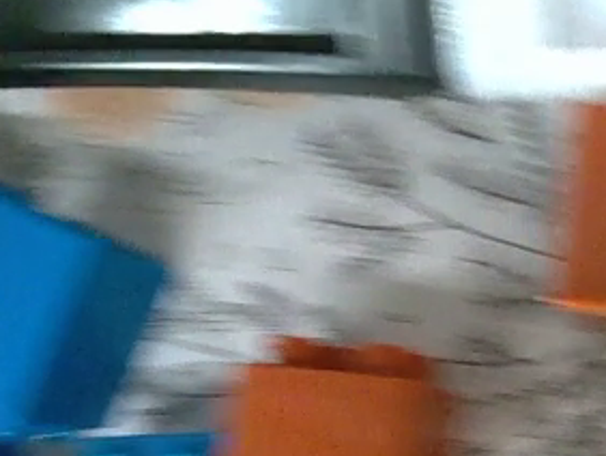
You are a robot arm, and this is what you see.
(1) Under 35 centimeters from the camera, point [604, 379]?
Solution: Yes
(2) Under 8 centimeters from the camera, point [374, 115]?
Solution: No
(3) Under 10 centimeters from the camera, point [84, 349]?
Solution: No
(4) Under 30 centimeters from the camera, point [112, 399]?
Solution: Yes
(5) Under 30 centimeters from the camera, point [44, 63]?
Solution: Yes
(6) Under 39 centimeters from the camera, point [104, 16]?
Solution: Yes
